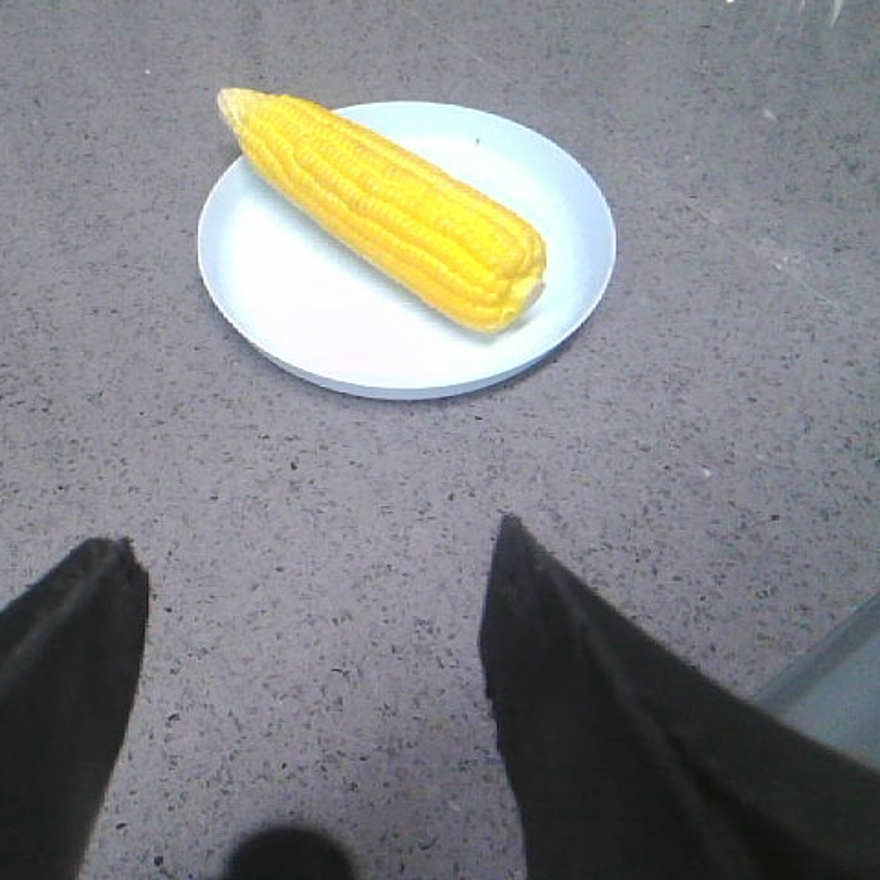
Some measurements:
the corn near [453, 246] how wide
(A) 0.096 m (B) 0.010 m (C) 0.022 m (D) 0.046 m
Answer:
D
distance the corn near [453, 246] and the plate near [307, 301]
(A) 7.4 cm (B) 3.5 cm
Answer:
A
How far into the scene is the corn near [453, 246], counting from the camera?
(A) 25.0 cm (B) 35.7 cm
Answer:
B
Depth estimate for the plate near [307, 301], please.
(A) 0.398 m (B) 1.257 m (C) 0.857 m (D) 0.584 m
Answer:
A
